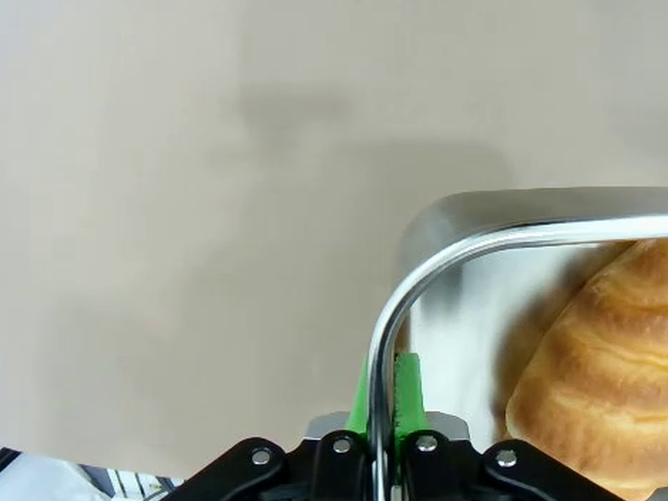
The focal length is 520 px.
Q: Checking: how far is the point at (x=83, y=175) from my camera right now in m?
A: 0.356
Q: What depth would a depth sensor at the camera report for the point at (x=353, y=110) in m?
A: 0.330
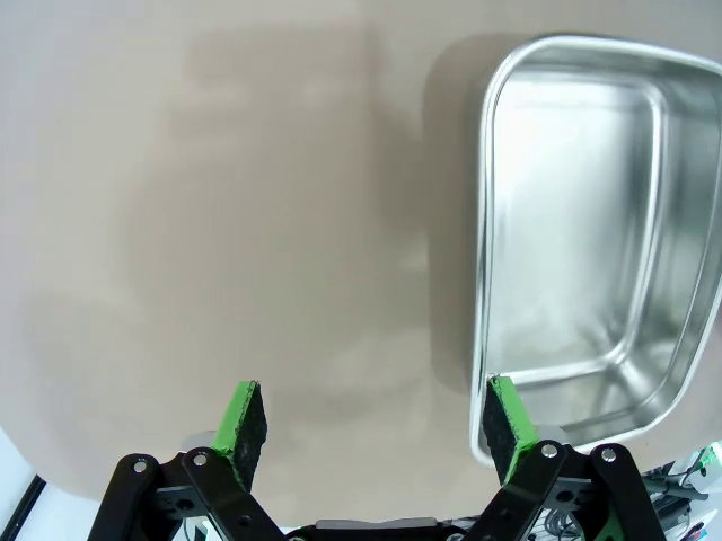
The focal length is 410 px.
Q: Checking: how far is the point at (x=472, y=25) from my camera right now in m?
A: 0.140
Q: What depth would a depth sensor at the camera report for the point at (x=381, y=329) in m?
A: 0.205
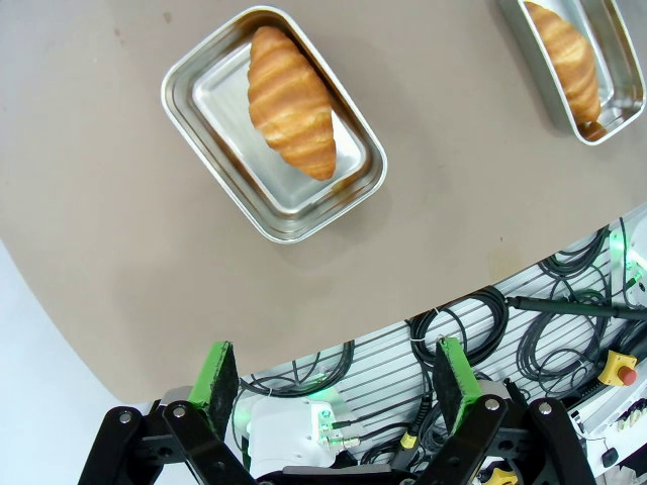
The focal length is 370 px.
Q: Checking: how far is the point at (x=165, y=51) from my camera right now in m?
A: 0.294
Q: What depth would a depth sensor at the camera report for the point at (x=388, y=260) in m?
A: 0.389
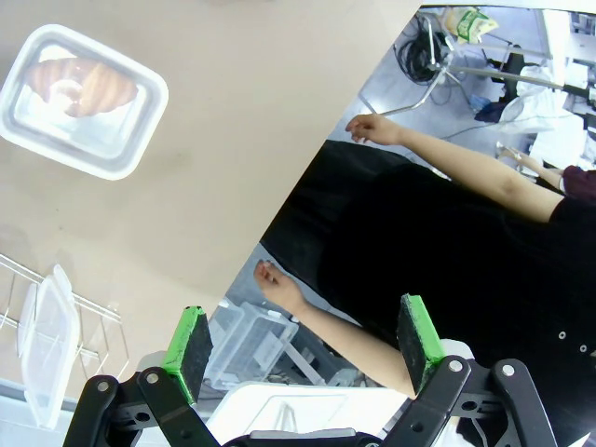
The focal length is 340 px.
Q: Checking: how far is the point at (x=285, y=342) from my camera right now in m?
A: 2.041
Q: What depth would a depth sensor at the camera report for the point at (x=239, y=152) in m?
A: 0.499
